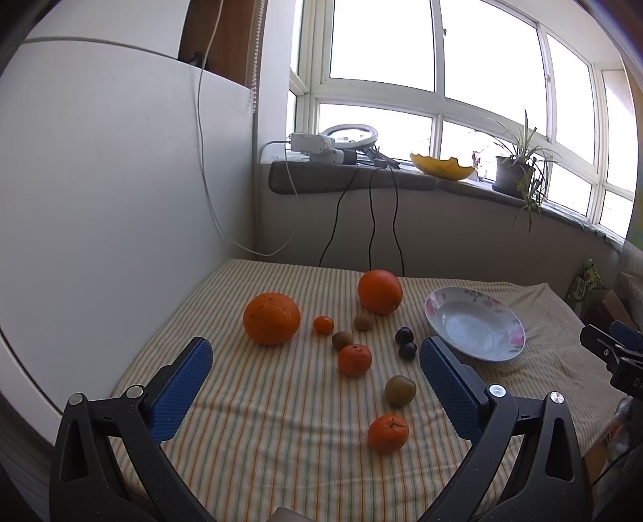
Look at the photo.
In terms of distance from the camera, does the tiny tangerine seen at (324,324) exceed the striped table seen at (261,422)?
Yes.
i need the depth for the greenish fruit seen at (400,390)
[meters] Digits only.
0.212
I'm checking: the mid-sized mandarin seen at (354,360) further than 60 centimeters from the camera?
No.
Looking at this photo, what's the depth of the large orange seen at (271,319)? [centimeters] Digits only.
27.7
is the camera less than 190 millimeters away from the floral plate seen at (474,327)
No.
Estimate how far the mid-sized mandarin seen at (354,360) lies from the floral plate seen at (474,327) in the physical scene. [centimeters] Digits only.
22.0
